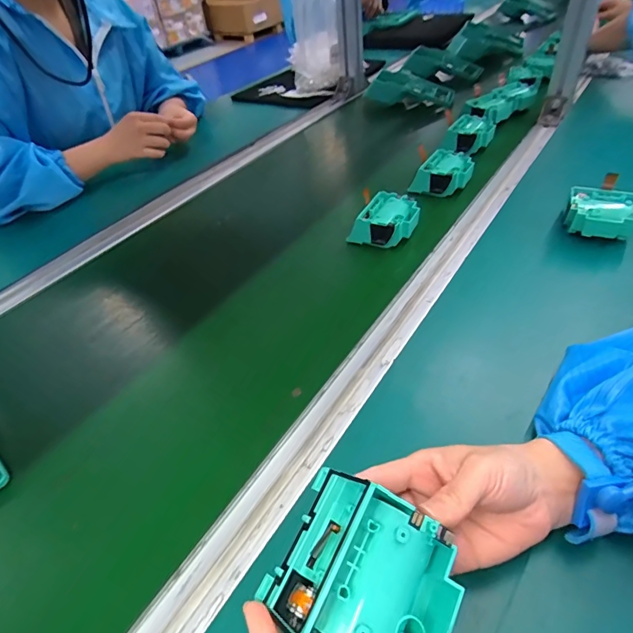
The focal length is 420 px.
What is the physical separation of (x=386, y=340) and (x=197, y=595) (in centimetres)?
25.5

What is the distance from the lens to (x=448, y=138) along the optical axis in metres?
0.732

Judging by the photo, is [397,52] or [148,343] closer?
[148,343]

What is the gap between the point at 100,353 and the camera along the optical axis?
0.776m

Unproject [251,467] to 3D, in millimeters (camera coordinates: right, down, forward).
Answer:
(-128, 297, 851)

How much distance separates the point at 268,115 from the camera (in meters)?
0.934

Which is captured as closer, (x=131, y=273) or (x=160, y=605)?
(x=160, y=605)

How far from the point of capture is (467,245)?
526 millimetres

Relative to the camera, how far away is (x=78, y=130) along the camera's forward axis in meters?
0.781

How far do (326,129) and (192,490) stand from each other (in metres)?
0.818

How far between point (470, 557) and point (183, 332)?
67.3 centimetres

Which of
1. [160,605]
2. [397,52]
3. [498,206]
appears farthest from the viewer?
[397,52]

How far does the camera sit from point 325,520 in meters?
0.221

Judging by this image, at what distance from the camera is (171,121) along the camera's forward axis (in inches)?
30.29

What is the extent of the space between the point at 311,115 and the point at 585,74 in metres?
0.605

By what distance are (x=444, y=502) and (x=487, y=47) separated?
1.269 metres

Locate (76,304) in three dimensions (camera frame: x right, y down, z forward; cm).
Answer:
(-41.9, -2.3, 75.1)

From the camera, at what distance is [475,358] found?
112.0 cm

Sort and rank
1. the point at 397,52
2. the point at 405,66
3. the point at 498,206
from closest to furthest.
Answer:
1. the point at 498,206
2. the point at 405,66
3. the point at 397,52

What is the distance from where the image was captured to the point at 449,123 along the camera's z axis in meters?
0.721

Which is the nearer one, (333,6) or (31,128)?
(31,128)

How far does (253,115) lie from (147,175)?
0.300 metres

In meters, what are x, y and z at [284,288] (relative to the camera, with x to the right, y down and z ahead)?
(-0.059, -0.051, 0.777)
